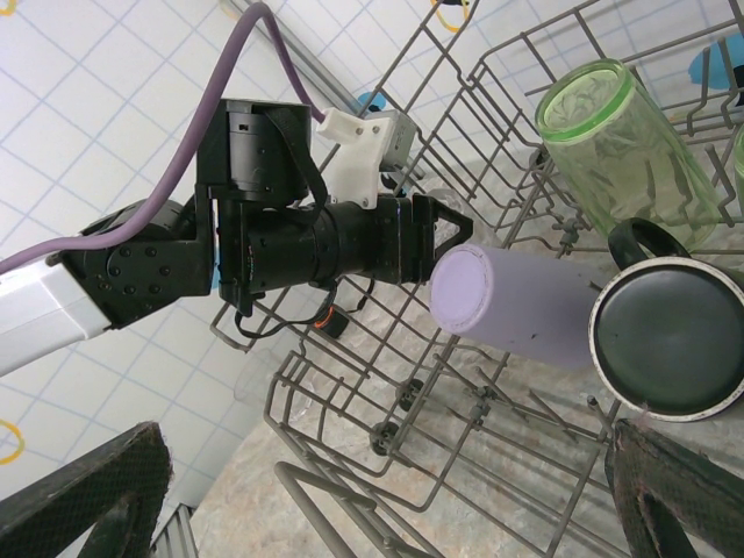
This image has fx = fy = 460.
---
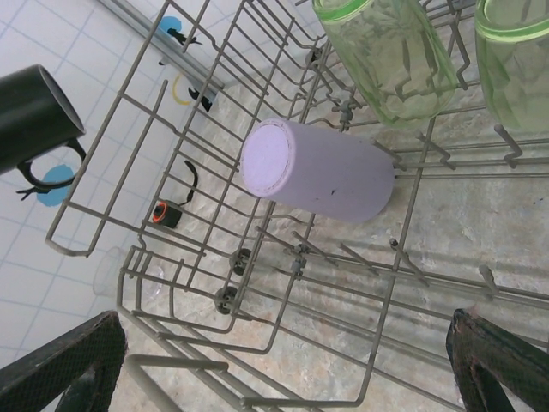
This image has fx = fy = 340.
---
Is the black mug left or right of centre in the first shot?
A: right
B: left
A: right
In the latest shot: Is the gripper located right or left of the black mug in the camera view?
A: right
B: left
A: right
